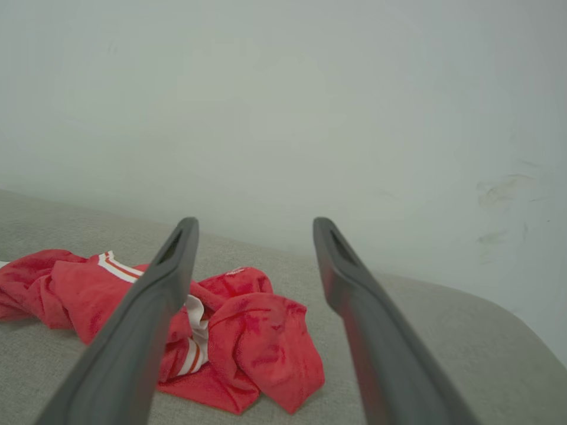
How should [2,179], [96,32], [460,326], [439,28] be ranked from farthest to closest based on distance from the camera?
[2,179] > [96,32] > [439,28] > [460,326]

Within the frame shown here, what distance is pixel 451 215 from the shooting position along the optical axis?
0.554 m

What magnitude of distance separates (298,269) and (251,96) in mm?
317

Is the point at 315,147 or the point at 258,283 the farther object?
the point at 315,147

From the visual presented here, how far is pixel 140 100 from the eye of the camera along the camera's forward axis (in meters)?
0.533

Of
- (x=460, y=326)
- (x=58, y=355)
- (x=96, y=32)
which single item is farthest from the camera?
(x=96, y=32)

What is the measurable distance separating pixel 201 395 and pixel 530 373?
0.338 m

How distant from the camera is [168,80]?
51.3 centimetres

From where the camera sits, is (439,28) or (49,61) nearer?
(439,28)

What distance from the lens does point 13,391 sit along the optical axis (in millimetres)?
181

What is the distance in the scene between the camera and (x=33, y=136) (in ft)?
1.953

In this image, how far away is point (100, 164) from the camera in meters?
0.601

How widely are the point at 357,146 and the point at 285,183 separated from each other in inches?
5.79

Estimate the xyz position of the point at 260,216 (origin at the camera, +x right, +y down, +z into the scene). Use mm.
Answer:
(-50, 7, 603)

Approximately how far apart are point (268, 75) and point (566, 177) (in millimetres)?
525

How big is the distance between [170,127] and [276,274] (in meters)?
0.373

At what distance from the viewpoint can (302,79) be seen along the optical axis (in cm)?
49.1

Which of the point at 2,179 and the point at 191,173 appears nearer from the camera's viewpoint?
the point at 191,173

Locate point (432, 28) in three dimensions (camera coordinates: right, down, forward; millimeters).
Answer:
(223, -278, 446)

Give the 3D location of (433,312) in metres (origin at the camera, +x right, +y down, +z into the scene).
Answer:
(0.182, 0.123, 0.371)

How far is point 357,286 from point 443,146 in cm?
51.4

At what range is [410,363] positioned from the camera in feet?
0.196

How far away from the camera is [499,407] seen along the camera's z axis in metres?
0.267
